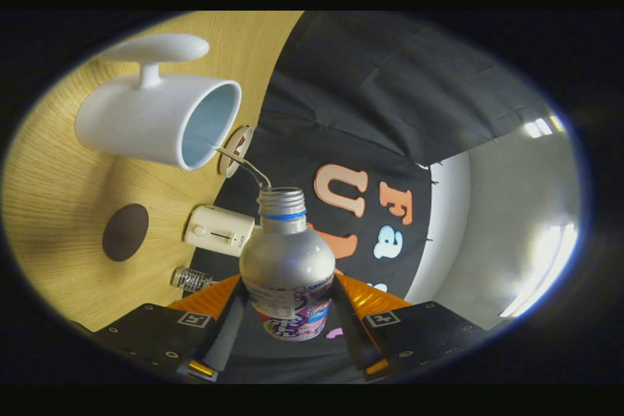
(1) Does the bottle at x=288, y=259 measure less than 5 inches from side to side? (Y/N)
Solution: Y
